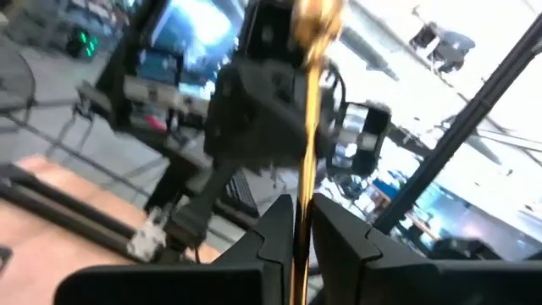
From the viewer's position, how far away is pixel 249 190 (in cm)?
109.7

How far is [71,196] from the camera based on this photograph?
0.61 m

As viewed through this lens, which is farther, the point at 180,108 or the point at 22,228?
the point at 22,228

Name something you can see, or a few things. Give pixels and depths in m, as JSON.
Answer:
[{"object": "candlestick", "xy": [309, 153], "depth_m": 0.110}]

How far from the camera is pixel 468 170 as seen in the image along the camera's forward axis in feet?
13.52

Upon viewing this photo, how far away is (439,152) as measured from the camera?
1.893ft

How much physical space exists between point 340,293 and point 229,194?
87.3cm

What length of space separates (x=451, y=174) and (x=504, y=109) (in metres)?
1.13

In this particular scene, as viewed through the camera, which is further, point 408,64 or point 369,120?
point 408,64

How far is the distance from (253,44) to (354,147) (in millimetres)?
106

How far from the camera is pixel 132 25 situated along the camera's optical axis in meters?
0.82

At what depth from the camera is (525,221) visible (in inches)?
157.73

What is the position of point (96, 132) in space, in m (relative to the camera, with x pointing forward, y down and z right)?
(2.756, -0.236, -1.795)

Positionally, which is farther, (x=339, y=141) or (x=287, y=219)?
(x=339, y=141)

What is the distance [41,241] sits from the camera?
0.49m

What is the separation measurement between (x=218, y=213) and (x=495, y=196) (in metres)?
4.76

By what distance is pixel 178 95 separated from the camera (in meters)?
0.17

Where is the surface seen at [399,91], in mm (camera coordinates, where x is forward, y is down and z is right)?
(3916, -930, 1809)
